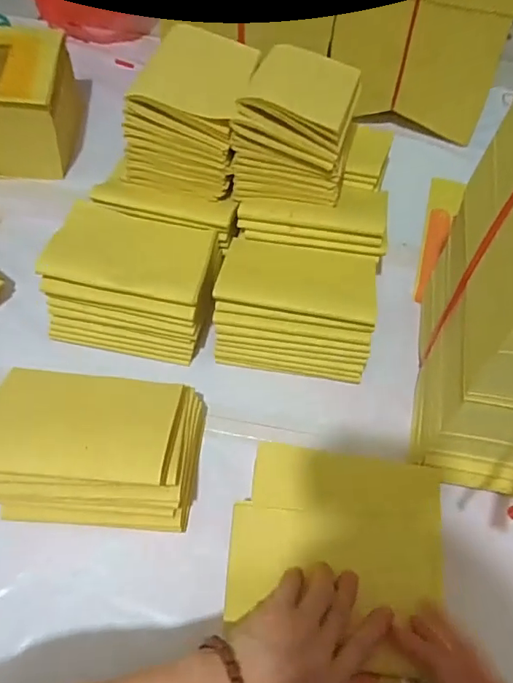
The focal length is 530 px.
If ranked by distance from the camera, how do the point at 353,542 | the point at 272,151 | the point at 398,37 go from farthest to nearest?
the point at 398,37, the point at 272,151, the point at 353,542

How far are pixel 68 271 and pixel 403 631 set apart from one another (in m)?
0.432

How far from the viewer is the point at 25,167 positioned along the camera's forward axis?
741 millimetres

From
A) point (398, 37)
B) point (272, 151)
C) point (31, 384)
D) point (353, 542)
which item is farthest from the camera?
point (398, 37)

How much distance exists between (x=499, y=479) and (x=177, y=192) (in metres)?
0.451

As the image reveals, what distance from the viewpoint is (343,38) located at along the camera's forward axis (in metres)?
0.737

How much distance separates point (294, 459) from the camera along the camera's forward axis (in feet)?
1.559

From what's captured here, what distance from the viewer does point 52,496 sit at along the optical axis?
0.452m

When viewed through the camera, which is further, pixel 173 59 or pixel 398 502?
pixel 173 59

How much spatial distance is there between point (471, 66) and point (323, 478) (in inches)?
23.83

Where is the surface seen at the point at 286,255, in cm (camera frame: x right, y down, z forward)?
(3.1, -8.8, 54.3)

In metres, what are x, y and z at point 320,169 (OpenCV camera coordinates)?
(0.067, -0.180, 0.554)

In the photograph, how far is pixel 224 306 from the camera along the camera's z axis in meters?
0.536

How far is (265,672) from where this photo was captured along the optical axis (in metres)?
0.332

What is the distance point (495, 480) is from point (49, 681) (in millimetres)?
410

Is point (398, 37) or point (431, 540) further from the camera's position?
point (398, 37)

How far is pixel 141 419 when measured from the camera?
0.460 meters

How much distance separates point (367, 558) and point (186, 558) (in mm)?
178

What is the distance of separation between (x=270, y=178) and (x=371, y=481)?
1.104 feet

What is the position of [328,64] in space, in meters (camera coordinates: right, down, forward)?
(0.084, -0.326, 0.624)

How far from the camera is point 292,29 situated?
731 millimetres

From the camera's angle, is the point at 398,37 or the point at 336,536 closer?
the point at 336,536

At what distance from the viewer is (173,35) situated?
622 mm
